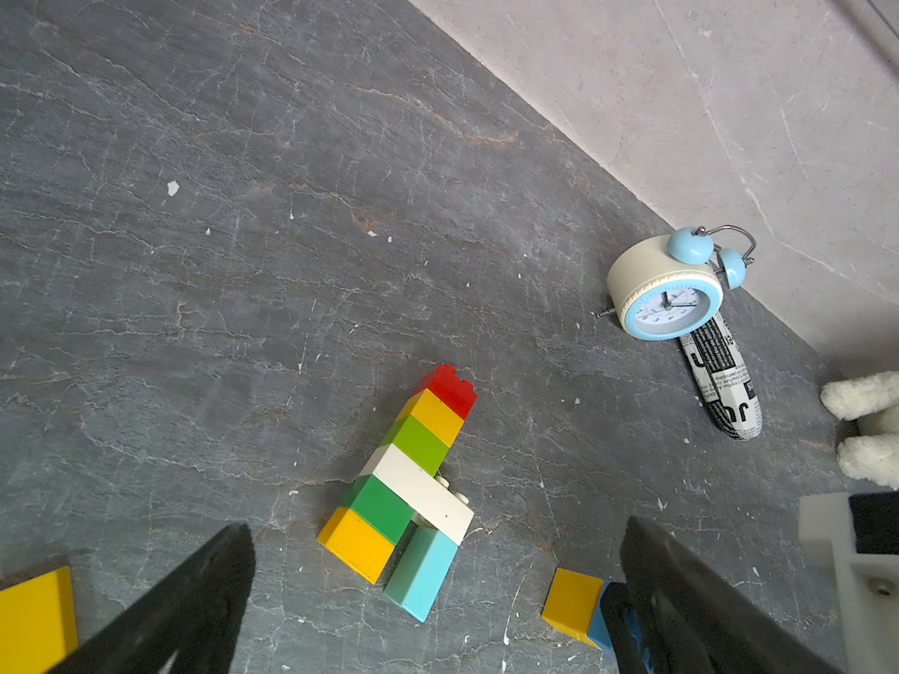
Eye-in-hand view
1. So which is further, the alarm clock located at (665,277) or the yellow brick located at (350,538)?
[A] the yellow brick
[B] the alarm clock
[B]
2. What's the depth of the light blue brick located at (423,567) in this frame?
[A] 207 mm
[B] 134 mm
[A]
